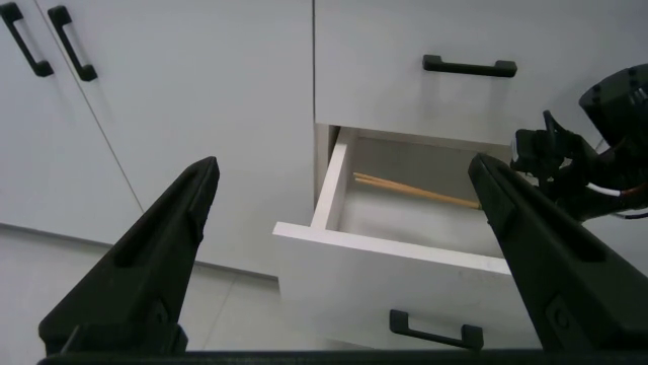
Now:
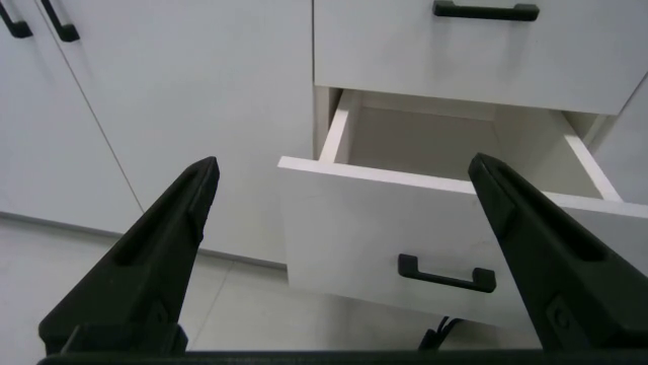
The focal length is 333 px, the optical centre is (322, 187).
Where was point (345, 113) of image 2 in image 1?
[344, 147]
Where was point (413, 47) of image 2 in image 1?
[405, 94]
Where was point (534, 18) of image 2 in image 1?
[512, 75]
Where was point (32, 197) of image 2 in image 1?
[45, 213]
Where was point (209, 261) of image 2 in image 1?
[212, 273]
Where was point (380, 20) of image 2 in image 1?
[375, 72]
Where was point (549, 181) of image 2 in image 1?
hidden
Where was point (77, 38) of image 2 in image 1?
[95, 77]
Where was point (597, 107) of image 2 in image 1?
hidden
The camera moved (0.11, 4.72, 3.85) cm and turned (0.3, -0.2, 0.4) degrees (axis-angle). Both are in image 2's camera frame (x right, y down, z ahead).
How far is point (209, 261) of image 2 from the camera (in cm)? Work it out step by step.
Match in image 1: (212, 273)
Lens distortion: small
Corrected for the turn = (212, 273) rotated by (-0.3, 0.2, -0.4) degrees = (214, 276)
Parallax in y = 276 - 261 = 15 px
Pixels from centre = 276 - 187 = 89 px
Depth = (focal length × move down - pixels from centre × move ahead) / parallax = (333 × 4.72 - 89 × 3.85) / 15 = (1571.76 - 342.65) / 15 = 1229.11 / 15 = 81.9 cm
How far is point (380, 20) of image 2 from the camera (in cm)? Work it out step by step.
Match in image 1: (375, 72)
Lens distortion: small
Corrected for the turn = (375, 72) rotated by (-0.3, 0.2, -0.4) degrees = (375, 74)
Parallax in y = 74 - 20 = 54 px
Pixels from centre = 74 - 187 = -113 px
Depth = (focal length × move down - pixels from centre × move ahead) / parallax = (333 × 4.72 - (-113) × 3.85) / 54 = (1571.76 - (-435.05)) / 54 = 2006.81 / 54 = 37.2 cm
